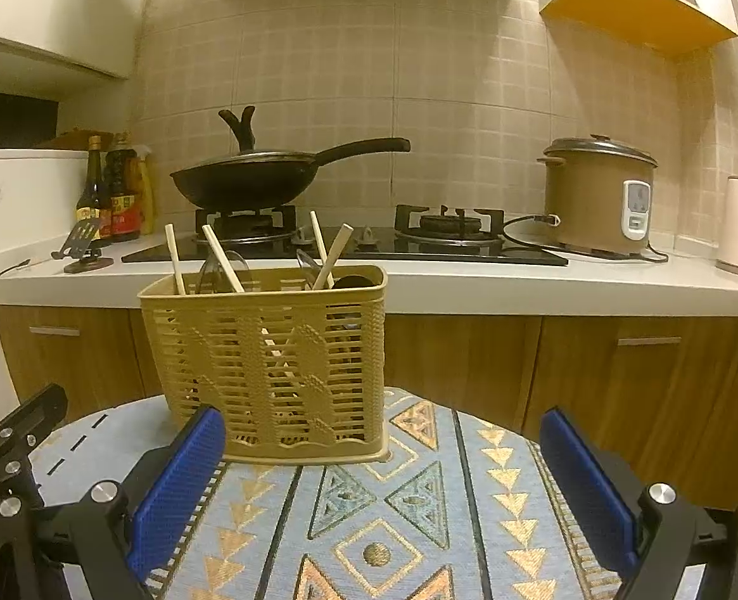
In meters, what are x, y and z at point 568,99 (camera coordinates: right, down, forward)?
(0.570, -0.584, 0.915)

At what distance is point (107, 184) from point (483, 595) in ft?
3.530

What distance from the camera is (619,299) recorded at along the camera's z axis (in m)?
0.462

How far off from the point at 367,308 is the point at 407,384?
286 millimetres

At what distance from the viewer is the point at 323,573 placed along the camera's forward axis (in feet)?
0.629

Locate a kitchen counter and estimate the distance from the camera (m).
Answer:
[451,280], 0.461 m

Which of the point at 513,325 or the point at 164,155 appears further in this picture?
the point at 164,155

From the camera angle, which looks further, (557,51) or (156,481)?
(557,51)

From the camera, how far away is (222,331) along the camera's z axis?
0.843 feet

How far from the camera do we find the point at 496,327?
49.3 cm

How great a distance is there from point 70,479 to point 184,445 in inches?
11.39

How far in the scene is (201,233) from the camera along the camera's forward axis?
768mm

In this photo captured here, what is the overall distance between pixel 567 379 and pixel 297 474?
0.424 meters

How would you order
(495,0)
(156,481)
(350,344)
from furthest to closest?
1. (495,0)
2. (350,344)
3. (156,481)

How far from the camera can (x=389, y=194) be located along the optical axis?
1.013m

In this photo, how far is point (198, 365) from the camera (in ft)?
0.879

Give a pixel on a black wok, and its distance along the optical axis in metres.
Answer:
[254,178], 0.643 metres

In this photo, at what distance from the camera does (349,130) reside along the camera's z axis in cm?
96.9

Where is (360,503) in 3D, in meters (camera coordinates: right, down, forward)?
(-0.007, 0.144, 0.251)

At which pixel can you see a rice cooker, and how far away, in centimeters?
[597,197], 67.1 centimeters
